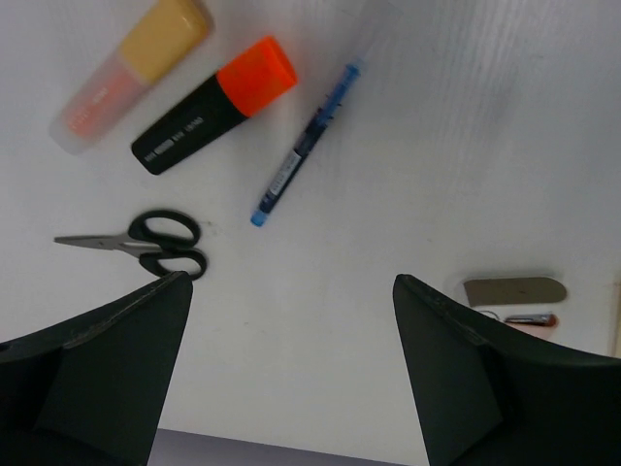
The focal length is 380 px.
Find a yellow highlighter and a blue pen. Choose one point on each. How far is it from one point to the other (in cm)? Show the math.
Yellow highlighter: pixel (173, 26), depth ≈ 17.7 cm
Blue pen: pixel (324, 116), depth ≈ 20.1 cm
Difference in the image plane ≈ 8.0 cm
Depth difference = 20.1 - 17.7 = 2.4 cm
Distance = sqrt(difference in the image plane^2 + depth difference^2) = sqrt(8.0^2 + 2.4^2) = 8.4 cm
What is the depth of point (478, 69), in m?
0.18
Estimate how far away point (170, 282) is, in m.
0.13
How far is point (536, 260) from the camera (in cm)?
24.2
